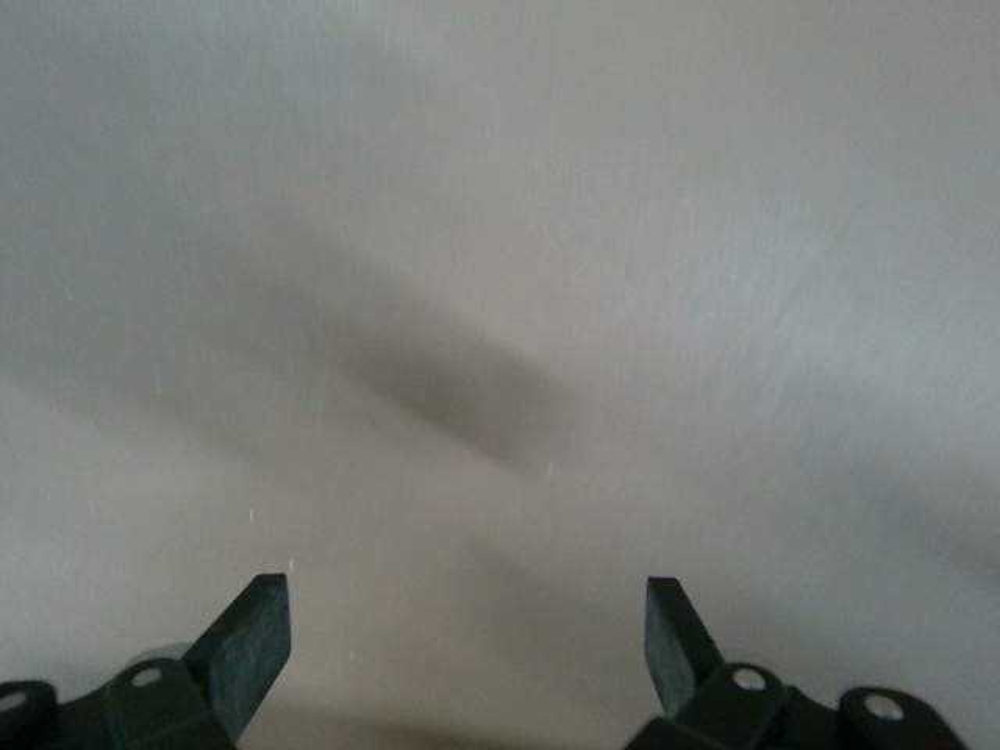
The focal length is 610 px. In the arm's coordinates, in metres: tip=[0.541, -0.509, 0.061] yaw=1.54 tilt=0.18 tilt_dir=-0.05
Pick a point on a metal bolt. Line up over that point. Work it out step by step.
Metal bolt: pixel (880, 703)
Going straight down, the gripper lands at: (477, 502)
Offset right in the picture ≈ 0.071 m
Offset up in the picture ≈ 0.027 m (measured parallel to the ground, though from here the point appears below the landing spot)
Picture right, in the arm's axes = (cos(yaw), sin(yaw)) = (cos(1.54), sin(1.54)) = (0.031, 1.000)
Picture up, in the arm's axes = (-sin(yaw), cos(yaw)) = (-1.000, 0.031)
Move = offset right · picture right + offset up · picture up = 0.071 · (0.031, 1.000) + 0.027 · (-1.000, 0.031) = (-0.025, 0.072) m
New position = tip + move = (0.541, -0.509) + (-0.025, 0.072) = (0.516, -0.437) m
Length of the move = √((-0.025)² + 0.072²) = 0.076 m
Already lined up (within 0.02 m)? 0.076 ≥ 0.02, so no
